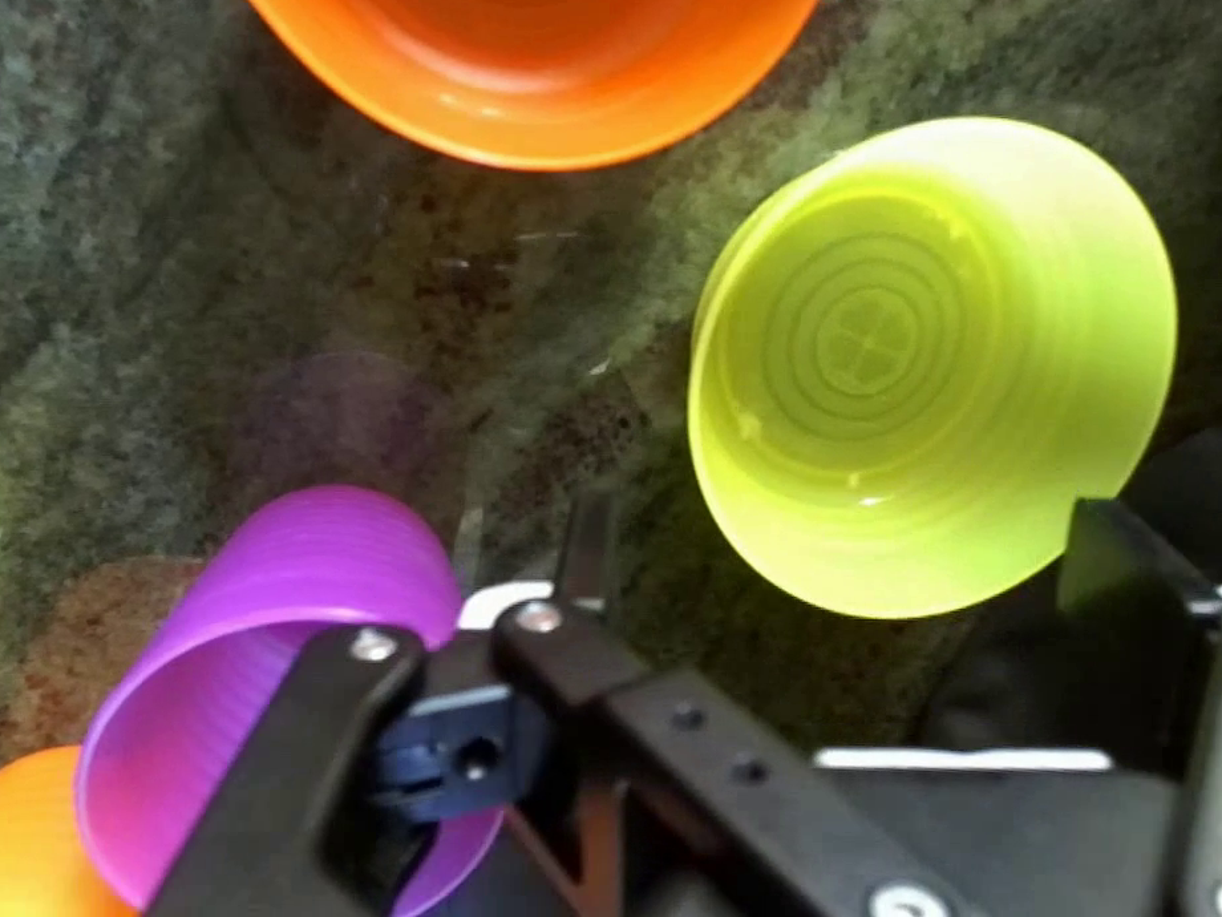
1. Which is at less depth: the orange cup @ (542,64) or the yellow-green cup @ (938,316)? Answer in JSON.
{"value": "orange cup"}
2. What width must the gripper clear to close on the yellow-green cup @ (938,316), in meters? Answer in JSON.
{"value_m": 0.115}
